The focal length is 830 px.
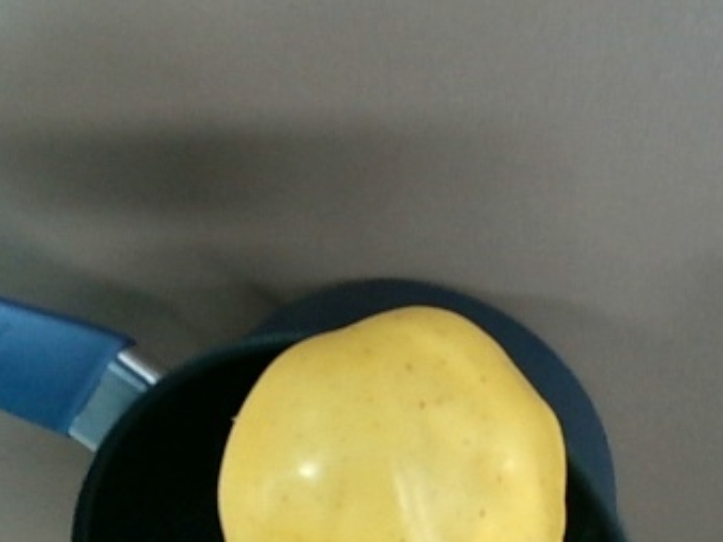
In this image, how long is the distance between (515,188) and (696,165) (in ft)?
0.196

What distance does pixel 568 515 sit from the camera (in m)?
0.211

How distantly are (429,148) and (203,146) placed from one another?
0.272 feet

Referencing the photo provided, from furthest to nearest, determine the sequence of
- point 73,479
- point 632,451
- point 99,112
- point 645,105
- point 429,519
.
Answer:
point 73,479
point 99,112
point 632,451
point 645,105
point 429,519

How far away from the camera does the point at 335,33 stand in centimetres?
28.3

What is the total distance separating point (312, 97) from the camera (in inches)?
11.43

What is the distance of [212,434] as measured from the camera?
11.87 inches

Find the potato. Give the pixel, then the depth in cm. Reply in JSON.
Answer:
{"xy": [397, 534], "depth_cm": 11.5}

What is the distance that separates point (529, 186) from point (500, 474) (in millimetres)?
173

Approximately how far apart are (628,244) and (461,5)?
9.6 centimetres

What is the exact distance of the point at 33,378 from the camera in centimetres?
24.6

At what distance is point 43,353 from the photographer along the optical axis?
0.244 m

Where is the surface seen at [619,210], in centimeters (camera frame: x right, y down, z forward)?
(8.7, -2.0, 27.0)

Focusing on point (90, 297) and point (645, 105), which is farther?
point (90, 297)

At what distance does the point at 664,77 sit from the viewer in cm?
25.7

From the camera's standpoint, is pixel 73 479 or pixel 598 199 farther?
pixel 73 479

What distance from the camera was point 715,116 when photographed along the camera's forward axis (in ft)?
0.836

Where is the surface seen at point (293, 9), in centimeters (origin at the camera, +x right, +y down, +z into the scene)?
(-2.2, -8.8, 28.5)
